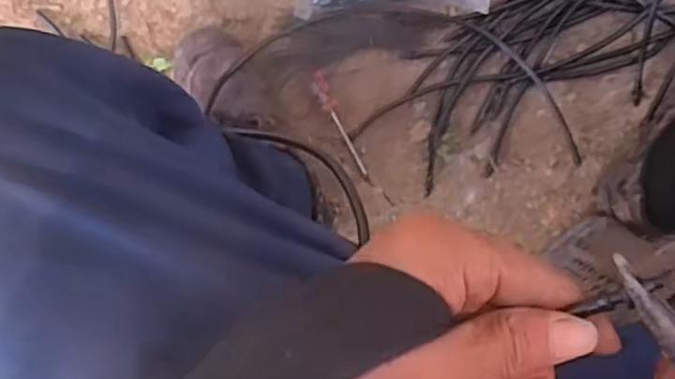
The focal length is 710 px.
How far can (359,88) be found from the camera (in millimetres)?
746

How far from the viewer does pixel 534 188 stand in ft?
2.35

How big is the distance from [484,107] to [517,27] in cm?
8.5

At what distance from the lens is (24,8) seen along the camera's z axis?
2.555ft

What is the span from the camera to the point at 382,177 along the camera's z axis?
29.40 inches

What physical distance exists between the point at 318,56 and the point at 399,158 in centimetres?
13.6

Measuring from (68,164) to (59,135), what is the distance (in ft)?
0.04

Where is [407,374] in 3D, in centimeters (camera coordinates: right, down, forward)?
(2.1, 5.5, 21.1)

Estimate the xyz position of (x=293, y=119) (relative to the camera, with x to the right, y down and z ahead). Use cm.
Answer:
(-4.6, -7.3, 74.0)

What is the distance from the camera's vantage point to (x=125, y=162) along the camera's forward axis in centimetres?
29.6

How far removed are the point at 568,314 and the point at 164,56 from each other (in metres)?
0.62

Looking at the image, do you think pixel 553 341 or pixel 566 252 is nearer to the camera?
pixel 553 341

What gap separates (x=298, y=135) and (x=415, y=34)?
0.524ft

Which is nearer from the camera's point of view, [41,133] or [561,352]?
[561,352]

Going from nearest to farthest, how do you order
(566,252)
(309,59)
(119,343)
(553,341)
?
1. (553,341)
2. (119,343)
3. (566,252)
4. (309,59)

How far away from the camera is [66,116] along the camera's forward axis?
11.60 inches

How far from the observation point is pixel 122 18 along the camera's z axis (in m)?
0.77

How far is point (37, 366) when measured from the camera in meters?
0.29

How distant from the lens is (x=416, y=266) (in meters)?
0.22

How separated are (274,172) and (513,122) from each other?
0.921 ft

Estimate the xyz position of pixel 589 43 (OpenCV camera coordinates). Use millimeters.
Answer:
(249, -144, 697)

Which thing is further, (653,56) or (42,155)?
(653,56)

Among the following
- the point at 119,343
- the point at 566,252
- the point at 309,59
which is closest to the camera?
the point at 119,343
